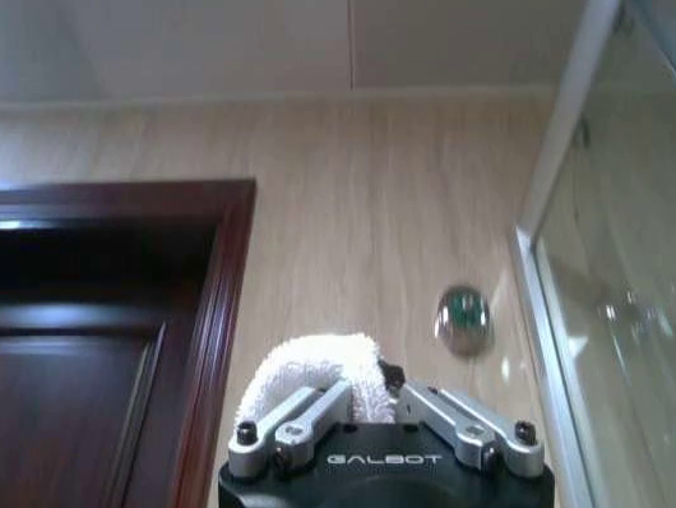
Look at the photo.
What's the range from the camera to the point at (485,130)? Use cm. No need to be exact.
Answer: Approximately 93cm
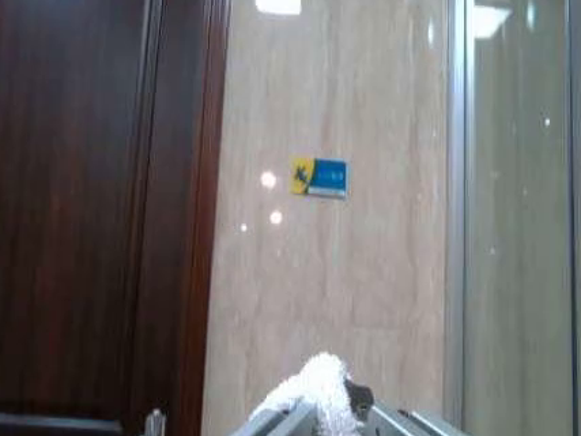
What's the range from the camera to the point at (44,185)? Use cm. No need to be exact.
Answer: Approximately 106cm
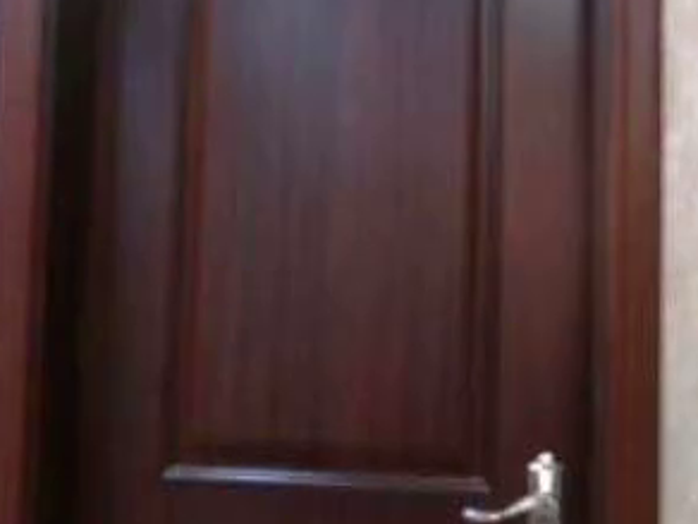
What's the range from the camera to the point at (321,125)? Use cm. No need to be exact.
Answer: Approximately 109cm
